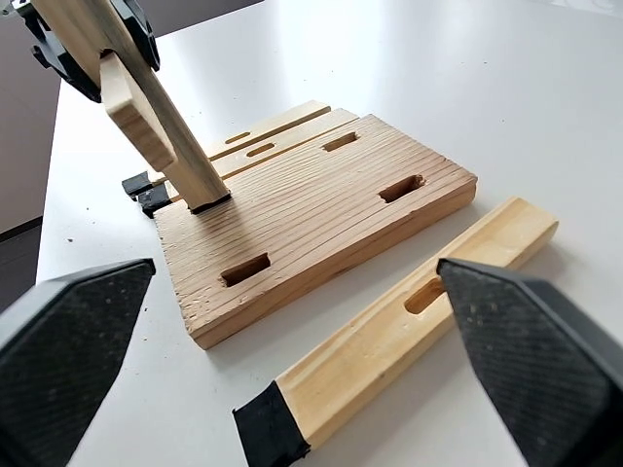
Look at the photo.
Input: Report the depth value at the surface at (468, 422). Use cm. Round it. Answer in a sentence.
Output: From where the picture was taken, the surface at (468, 422) is about 15 cm away.
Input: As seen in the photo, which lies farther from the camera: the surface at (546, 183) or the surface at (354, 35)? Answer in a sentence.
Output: Checking the surface at (546, 183) against the surface at (354, 35), the farther from the camera turns out to be the surface at (354, 35).
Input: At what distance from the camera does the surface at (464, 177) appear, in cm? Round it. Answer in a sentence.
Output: From the viewpoint of this photo, the surface at (464, 177) is 21 cm away.
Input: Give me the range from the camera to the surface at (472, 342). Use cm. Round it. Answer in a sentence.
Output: The estimated depth of the surface at (472, 342) from the camera is 8 cm.
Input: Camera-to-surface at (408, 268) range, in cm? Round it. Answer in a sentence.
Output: As far as I can tell, the surface at (408, 268) is 20 cm from the camera.
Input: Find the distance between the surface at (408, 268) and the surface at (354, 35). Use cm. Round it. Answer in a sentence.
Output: Measured point to point, the surface at (408, 268) and the surface at (354, 35) are 46 cm apart.
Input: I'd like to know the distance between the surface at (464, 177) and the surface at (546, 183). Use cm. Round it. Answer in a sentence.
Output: A straight line from the surface at (464, 177) to the surface at (546, 183) would be 7 cm long.
